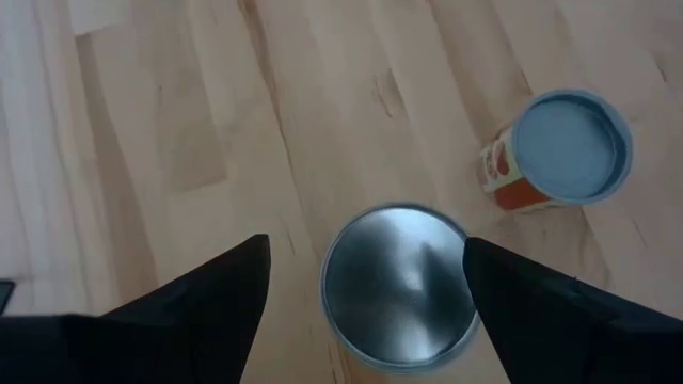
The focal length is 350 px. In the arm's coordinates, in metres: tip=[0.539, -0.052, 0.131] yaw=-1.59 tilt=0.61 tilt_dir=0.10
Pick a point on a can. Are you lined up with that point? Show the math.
Can: at (556, 159)
Going straight down, the gripper lands at: (375, 261)
Offset right in the image ≈ 0.103 m
Offset up in the image ≈ 0.059 m
Image right, in the arm's axes = (cos(yaw), sin(yaw)) = (cos(-1.59), sin(-1.59)) = (-0.019, -1.000)
Image up, in the arm's axes = (-sin(yaw), cos(yaw)) = (1.000, -0.019)
Move = offset right · image right + offset up · image up = 0.103 · (-0.019, -1.000) + 0.059 · (1.000, -0.019) = (0.057, -0.104) m
Target = tip + move = (0.539, -0.052) + (0.057, -0.104) = (0.596, -0.156) m
Distance to move = √(0.057² + (-0.104)²) = 0.119 m
Lined up (within 0.02 m)? 0.119 ≥ 0.02, so no
